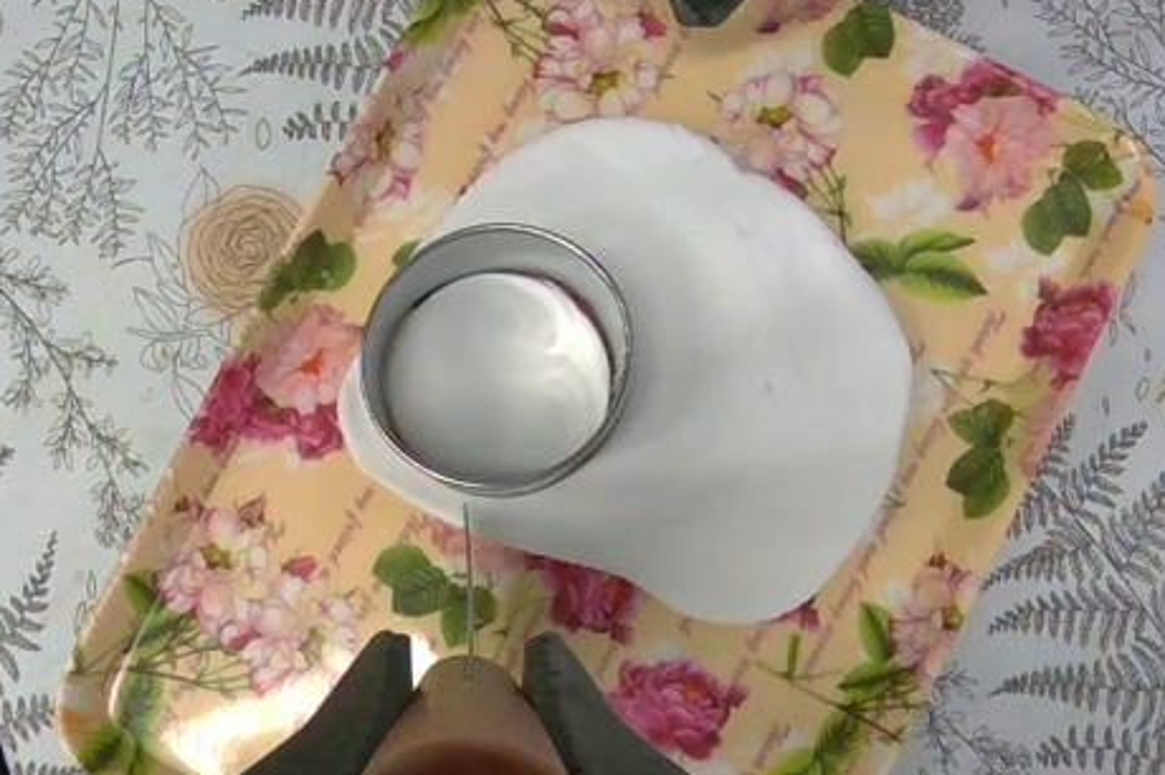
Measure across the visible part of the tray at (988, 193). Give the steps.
Actual span: about 21.6 cm
Edge pixels: (269, 285), (958, 629)
Apparent span = sqrt((958 - 269)^2 + (629 - 285)^2) = 770 px
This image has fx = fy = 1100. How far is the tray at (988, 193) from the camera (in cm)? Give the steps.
Depth = focal length * actual span / apparent span = 1100 * 21.6 / 770 = 30.9 cm
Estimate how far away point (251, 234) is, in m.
0.326
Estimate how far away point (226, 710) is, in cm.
31.3
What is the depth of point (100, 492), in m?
0.321
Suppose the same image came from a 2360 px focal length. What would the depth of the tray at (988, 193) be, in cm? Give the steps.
Depth = focal length * actual span / apparent span = 2360 * 21.6 / 770 = 66.2 cm
